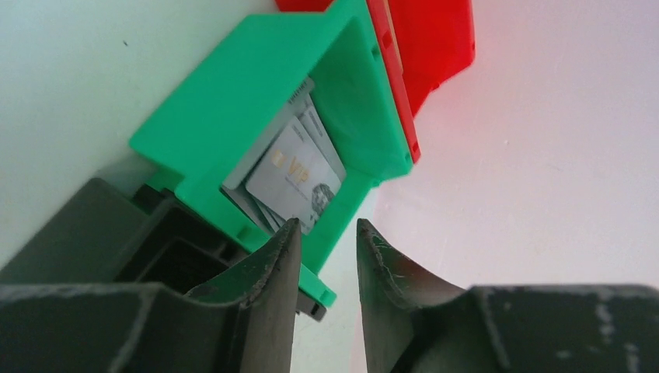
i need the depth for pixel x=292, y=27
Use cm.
around 15.7 cm
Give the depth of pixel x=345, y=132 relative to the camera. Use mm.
around 247 mm
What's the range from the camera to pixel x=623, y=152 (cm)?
around 24.1 cm
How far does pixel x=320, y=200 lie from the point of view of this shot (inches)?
around 10.6 in
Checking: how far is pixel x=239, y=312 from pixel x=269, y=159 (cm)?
around 16.7 cm
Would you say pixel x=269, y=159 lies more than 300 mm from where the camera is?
no
